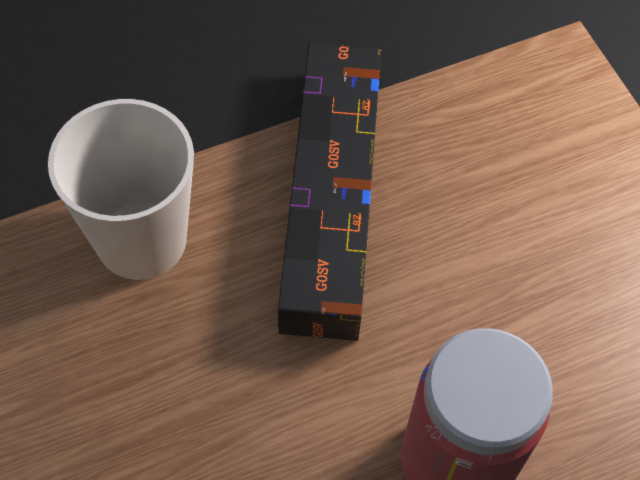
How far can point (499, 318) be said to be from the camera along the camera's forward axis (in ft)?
2.110

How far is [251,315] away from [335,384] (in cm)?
6.4

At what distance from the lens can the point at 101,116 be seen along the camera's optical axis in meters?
0.604

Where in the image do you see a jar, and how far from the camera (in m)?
(477,409), 0.495 m

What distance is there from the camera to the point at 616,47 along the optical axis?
0.742m

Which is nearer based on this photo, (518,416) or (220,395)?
(518,416)

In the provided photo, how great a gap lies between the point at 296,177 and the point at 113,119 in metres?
0.111

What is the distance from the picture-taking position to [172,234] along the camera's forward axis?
24.08 inches

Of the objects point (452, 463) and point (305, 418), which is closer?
point (452, 463)

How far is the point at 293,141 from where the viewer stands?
69.9 cm

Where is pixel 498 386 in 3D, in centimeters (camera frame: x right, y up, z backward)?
(8.1, -6.7, -50.1)

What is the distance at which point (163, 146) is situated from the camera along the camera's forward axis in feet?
2.038

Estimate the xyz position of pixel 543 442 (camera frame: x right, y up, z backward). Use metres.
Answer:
(0.123, -0.112, -0.608)

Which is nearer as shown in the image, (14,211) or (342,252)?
(342,252)

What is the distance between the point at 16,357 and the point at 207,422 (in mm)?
116

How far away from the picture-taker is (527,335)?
25.13 inches

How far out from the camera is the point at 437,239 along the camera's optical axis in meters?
0.668

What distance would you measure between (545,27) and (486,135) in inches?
3.97
